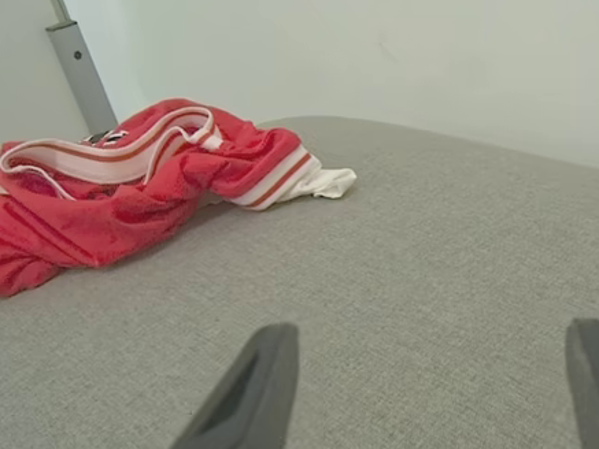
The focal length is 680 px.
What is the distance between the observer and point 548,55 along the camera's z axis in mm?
588

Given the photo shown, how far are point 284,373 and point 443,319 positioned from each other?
0.664 ft

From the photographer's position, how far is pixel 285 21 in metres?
0.84

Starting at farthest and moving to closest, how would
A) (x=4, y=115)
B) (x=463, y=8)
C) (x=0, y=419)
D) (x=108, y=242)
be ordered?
(x=4, y=115) > (x=463, y=8) > (x=108, y=242) > (x=0, y=419)

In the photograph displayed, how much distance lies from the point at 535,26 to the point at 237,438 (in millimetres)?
585

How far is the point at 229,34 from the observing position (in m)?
0.94

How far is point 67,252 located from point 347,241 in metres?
0.17

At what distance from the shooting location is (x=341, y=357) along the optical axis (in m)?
0.29

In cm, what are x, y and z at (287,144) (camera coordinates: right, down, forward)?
(-0.5, -5.0, 43.9)

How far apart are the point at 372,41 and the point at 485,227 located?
437 mm

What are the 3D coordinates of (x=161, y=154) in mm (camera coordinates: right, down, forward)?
(-84, -43, 465)

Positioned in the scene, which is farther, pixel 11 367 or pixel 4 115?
pixel 4 115

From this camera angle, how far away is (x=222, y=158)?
440 millimetres

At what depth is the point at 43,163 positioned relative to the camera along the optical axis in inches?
18.37

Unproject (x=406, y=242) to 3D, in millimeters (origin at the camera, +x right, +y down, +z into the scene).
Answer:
(58, 9, 366)

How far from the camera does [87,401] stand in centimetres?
32.3

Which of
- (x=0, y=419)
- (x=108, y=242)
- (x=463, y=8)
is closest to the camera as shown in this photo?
(x=0, y=419)

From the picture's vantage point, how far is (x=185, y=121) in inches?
20.31

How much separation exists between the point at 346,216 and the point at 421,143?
12.4 centimetres

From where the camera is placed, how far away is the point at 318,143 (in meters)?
0.55

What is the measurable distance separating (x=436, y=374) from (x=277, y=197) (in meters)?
0.21

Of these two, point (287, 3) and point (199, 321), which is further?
point (287, 3)

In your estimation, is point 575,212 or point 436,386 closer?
point 436,386
